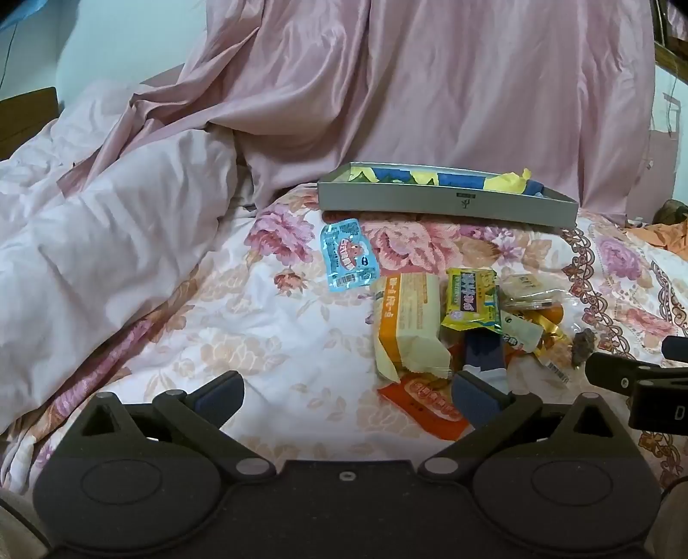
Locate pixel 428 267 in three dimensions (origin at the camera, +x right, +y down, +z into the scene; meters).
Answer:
(0.106, -0.036, 0.406)

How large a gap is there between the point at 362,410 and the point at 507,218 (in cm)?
29.5

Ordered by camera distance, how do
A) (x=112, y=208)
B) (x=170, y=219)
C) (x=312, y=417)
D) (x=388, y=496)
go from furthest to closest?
(x=170, y=219) > (x=112, y=208) > (x=312, y=417) > (x=388, y=496)

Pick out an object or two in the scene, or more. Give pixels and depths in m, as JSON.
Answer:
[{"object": "light blue sachet", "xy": [347, 255], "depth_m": 0.403}]

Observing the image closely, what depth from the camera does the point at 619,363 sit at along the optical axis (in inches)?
4.81

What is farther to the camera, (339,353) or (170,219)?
(170,219)

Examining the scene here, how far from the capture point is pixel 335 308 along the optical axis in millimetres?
360

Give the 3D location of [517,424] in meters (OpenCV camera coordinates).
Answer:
(0.045, 0.034, 0.071)

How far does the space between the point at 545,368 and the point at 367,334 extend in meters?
0.19

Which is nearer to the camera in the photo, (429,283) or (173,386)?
(173,386)

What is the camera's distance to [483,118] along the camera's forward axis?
1.859ft

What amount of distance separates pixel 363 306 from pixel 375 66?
0.46m

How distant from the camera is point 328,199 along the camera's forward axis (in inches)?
15.54

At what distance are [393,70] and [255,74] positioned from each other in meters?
0.30

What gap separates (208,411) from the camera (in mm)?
100

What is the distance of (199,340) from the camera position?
0.29 m

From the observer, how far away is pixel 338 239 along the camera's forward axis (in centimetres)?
41.2

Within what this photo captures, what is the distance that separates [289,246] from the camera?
1.436ft
